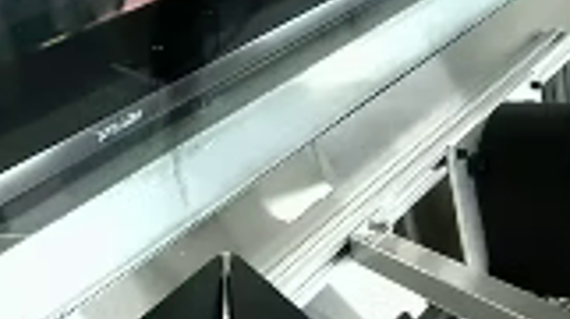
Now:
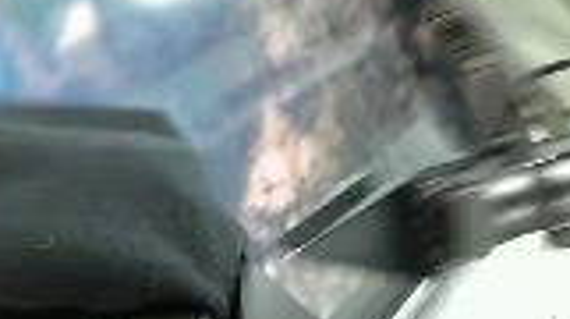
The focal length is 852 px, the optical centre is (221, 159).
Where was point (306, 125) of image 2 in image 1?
out of view
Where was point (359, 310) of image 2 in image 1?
out of view
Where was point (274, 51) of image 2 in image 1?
out of view
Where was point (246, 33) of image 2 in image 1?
out of view
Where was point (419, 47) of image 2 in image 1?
out of view
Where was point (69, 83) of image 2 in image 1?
out of view
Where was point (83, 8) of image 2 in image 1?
out of view
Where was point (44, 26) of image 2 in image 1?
out of view
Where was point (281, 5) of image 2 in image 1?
out of view
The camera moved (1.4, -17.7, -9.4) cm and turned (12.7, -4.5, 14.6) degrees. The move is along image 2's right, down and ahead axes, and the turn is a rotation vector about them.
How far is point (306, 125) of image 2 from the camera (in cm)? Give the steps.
In image 1: out of view, so can't triangulate
Estimated depth ≈ 66.2 cm
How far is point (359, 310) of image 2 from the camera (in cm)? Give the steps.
In image 1: out of view, so can't triangulate
Estimated depth ≈ 66.0 cm
